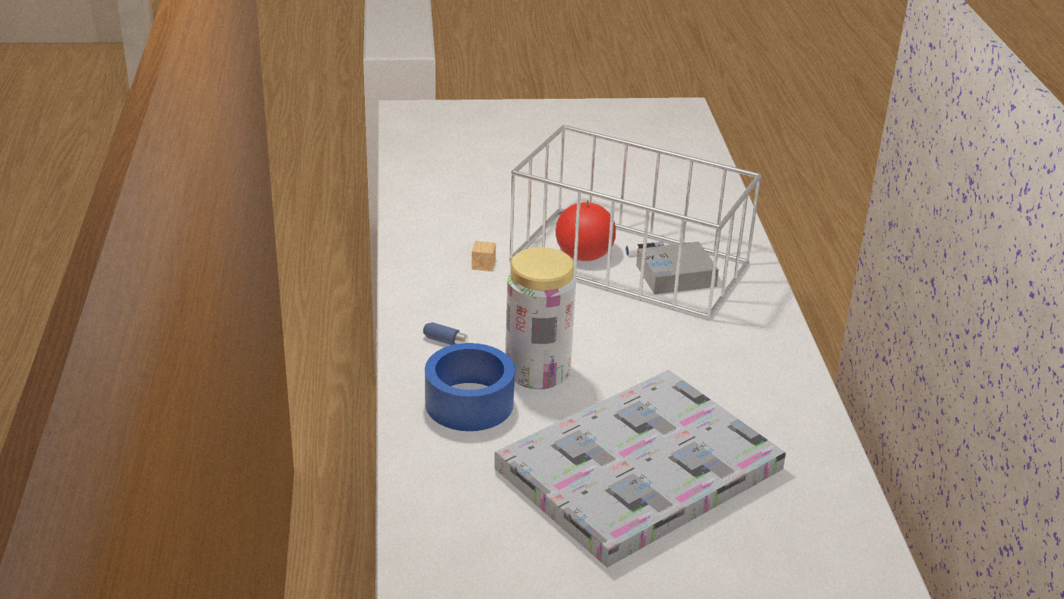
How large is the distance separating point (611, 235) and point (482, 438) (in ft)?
1.130

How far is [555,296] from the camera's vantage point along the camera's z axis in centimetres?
150.0

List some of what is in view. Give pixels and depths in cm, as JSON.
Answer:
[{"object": "cube", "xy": [483, 256], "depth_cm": 176.8}, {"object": "plug", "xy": [444, 334], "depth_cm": 163.0}]

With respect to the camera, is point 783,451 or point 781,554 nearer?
point 781,554

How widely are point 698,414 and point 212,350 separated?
0.539 m

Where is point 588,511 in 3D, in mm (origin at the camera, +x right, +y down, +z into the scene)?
(56, 210, 1368)

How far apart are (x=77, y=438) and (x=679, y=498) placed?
67.4 cm

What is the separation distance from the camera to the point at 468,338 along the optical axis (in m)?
1.634

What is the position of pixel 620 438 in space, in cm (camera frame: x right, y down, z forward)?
(9.4, 14.8, 146.5)

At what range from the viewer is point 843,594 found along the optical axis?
1319mm

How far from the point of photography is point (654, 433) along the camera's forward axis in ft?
4.836

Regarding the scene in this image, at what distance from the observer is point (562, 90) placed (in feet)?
13.339

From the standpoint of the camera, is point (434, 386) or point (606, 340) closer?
point (434, 386)

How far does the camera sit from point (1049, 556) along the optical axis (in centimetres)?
175.3

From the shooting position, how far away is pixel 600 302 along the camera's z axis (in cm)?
172.8

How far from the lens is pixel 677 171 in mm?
2025

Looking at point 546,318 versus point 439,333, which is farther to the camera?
point 439,333

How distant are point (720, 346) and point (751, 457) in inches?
9.35
